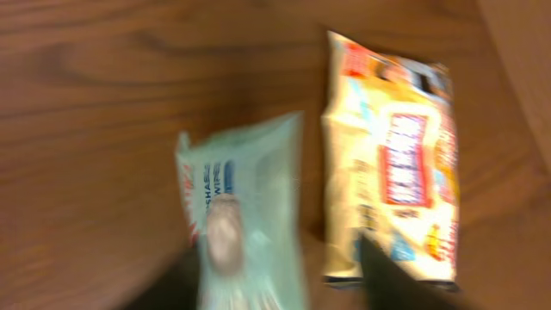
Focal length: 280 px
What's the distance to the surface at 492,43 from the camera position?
Somewhere near 0.342 meters.
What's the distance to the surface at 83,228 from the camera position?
Somewhere near 0.209 meters.
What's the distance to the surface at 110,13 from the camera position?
Somewhere near 0.239 meters.
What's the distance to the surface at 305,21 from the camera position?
Somewhere near 0.283 meters.
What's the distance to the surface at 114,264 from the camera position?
Somewhere near 0.210 meters.
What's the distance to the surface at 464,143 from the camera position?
Somewhere near 0.307 meters.
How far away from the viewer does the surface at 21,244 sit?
0.198 meters, roughly.
